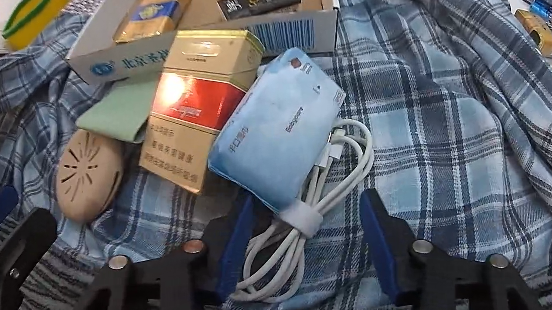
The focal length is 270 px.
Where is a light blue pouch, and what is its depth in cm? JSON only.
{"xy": [270, 143], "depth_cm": 11.9}
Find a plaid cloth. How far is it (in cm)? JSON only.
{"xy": [488, 159], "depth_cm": 13.3}
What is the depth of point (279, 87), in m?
0.128
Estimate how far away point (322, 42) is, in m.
0.182
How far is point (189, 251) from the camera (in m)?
0.071
